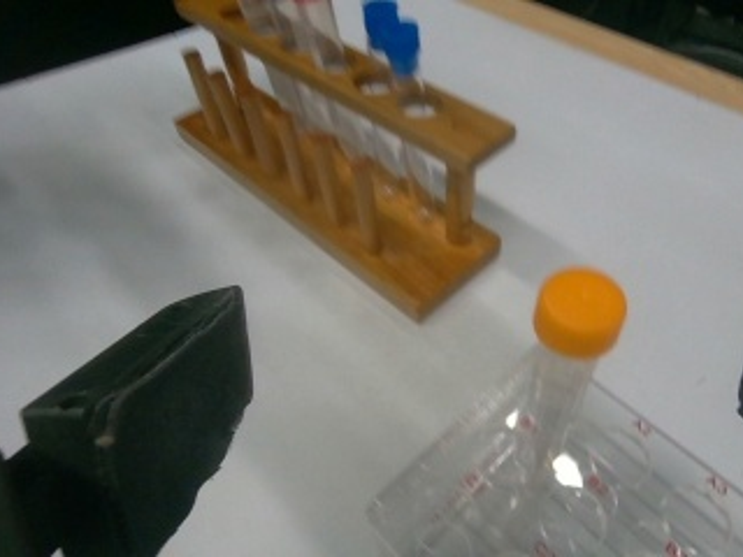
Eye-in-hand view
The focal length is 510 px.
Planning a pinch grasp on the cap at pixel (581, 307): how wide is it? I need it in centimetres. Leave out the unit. 1.9
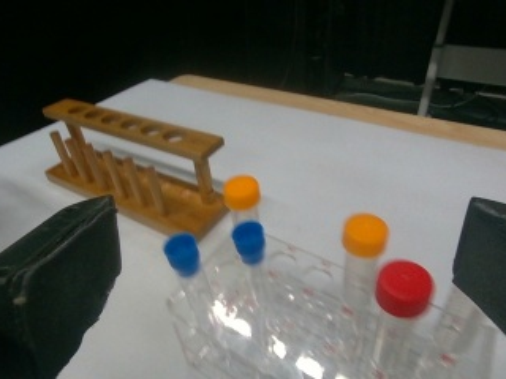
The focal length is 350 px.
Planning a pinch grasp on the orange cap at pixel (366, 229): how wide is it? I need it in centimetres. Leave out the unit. 2.0
